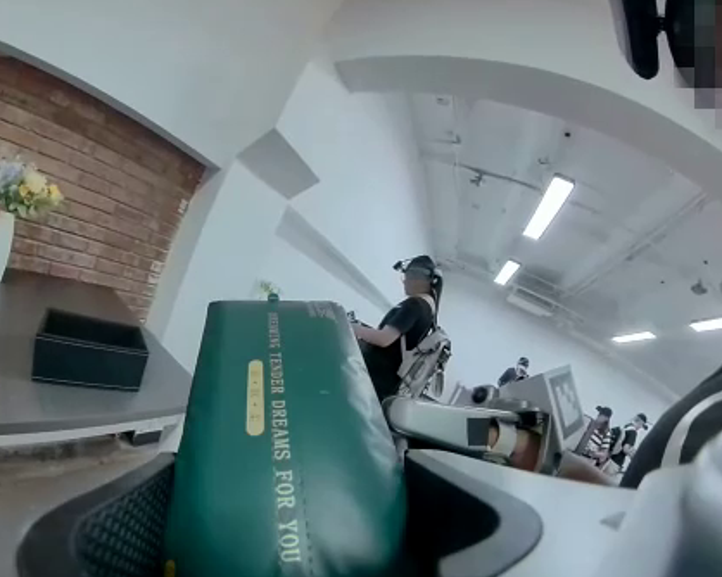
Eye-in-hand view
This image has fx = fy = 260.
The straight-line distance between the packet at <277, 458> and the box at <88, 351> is 46 cm.
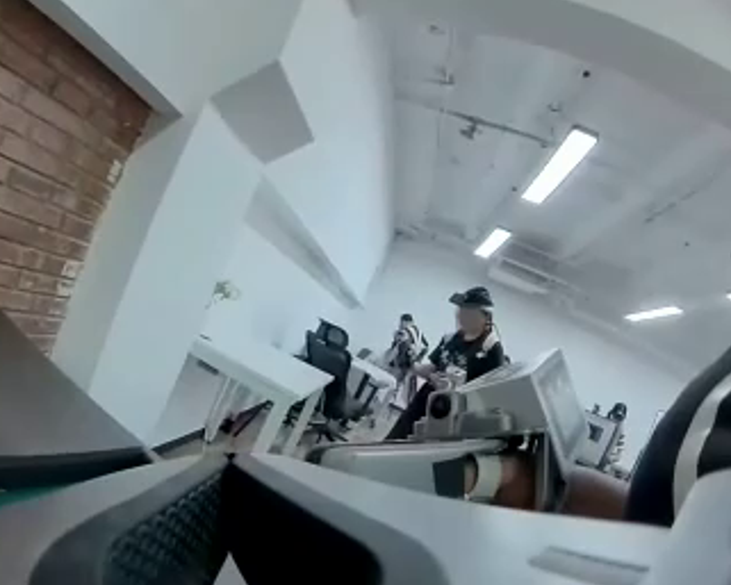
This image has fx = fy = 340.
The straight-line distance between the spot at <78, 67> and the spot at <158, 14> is 22 cm.
